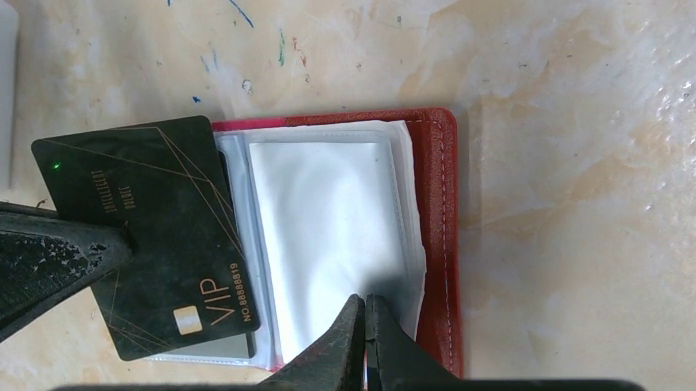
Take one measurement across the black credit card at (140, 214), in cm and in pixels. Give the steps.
Real size ≈ 8.5 cm
Opposite edges: (120, 128), (172, 349)
Apparent size = √((172 − 120)² + (349 − 128)²) = 227 px
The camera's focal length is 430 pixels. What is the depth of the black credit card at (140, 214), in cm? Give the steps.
Depth = focal length × real size / apparent size = 430 × 8.5 / 227 = 16.1 cm
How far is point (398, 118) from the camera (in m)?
0.131
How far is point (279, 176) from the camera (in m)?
0.149
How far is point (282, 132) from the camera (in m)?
0.144
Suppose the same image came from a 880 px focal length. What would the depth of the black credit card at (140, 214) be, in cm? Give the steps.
Depth = focal length × real size / apparent size = 880 × 8.5 / 227 = 33.0 cm
